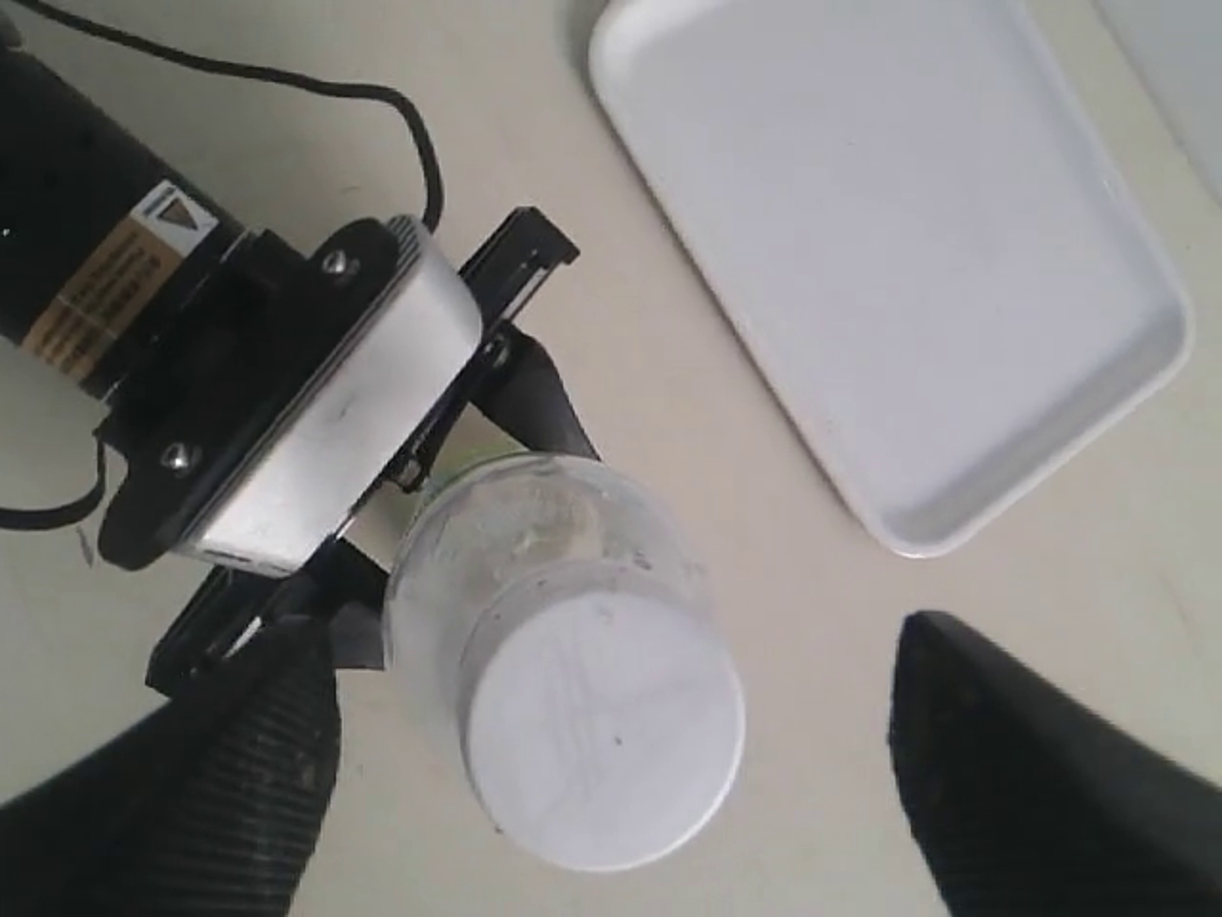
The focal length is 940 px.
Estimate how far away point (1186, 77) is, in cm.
43.3
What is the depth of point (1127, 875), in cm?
6.8
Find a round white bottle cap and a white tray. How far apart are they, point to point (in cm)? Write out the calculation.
Round white bottle cap: at (604, 717), depth ≈ 13.6 cm
White tray: at (884, 180), depth ≈ 41.1 cm
Difference in the image plane ≈ 19.1 cm
Depth difference = 41.1 − 13.6 = 27.5 cm
Distance = √(difference in the image plane² + depth difference²) = √(19.1² + 27.5²) = 33.5 cm
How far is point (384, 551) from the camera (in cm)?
34.5
